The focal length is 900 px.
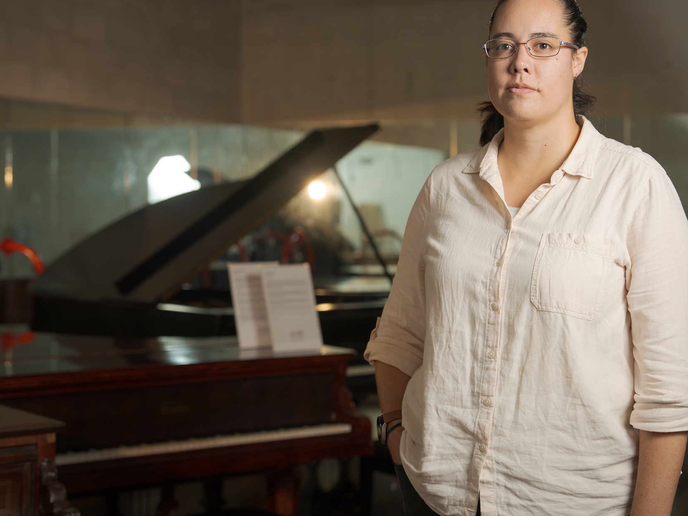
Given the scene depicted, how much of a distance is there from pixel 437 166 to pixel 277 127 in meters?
7.39

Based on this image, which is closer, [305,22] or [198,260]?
[198,260]

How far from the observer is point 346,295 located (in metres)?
5.22

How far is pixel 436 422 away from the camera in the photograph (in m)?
1.25

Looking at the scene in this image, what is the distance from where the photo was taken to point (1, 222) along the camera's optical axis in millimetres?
7125

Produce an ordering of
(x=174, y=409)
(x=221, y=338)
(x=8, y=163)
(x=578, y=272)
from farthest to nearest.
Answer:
(x=8, y=163) → (x=221, y=338) → (x=174, y=409) → (x=578, y=272)

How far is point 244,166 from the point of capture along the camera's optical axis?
28.1 feet

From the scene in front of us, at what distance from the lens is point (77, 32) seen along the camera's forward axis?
759cm

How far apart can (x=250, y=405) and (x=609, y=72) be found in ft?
18.9

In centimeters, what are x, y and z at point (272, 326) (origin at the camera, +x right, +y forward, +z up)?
(-24, 300, -23)

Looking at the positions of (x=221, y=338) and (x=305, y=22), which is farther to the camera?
(x=305, y=22)

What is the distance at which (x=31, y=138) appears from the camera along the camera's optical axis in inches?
287

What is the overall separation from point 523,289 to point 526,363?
97mm

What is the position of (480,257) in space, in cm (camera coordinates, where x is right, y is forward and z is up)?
(19, 123, 0)

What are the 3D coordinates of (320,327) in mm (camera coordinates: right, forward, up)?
(-100, 3957, -304)

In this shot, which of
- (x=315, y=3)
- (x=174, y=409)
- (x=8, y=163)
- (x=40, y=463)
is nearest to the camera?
(x=40, y=463)

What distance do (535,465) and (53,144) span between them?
22.6 feet

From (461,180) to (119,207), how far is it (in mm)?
7021

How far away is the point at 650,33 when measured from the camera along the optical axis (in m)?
7.48

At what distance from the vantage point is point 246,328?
3.06 meters

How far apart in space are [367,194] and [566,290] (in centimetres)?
712

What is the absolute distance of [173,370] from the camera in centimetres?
265
